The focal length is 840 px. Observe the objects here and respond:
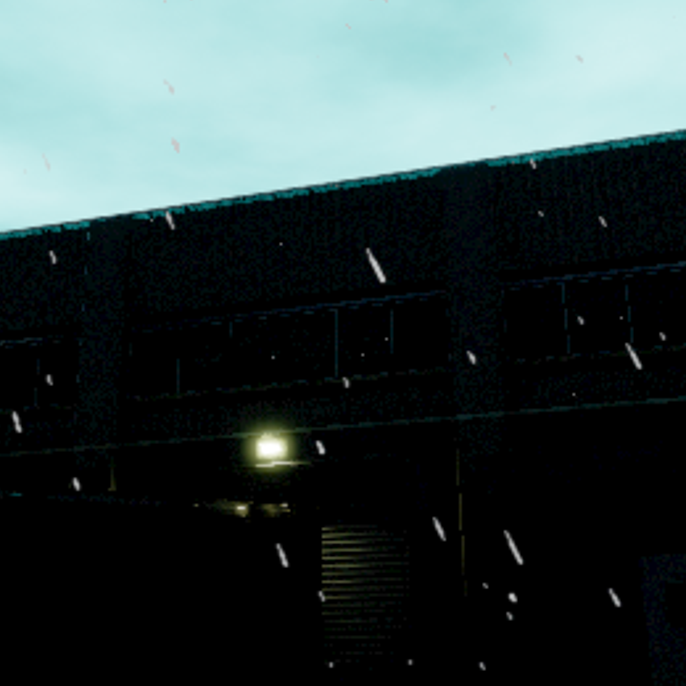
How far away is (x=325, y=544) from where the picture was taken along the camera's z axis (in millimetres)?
16377

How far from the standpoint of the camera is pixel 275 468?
1712 centimetres

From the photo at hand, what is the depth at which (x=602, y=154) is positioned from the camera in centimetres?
1581

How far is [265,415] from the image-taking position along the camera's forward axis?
17042 mm

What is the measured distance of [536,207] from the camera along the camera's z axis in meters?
16.0

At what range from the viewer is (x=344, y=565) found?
53.1 feet

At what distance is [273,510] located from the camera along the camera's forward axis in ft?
45.3
